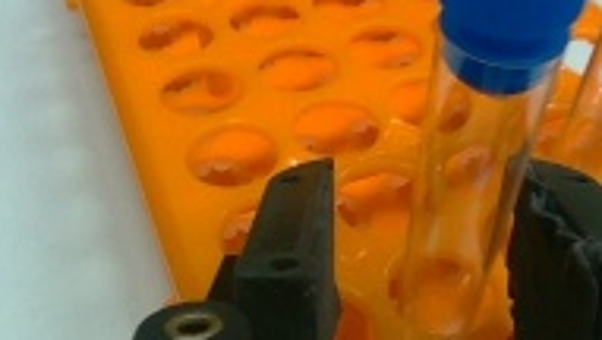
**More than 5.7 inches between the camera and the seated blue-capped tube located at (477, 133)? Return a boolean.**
False

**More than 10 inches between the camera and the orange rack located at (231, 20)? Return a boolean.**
False

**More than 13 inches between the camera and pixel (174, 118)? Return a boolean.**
False

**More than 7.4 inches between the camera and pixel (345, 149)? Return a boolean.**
False

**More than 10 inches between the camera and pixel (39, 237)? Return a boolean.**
False

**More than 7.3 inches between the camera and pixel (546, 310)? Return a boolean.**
False

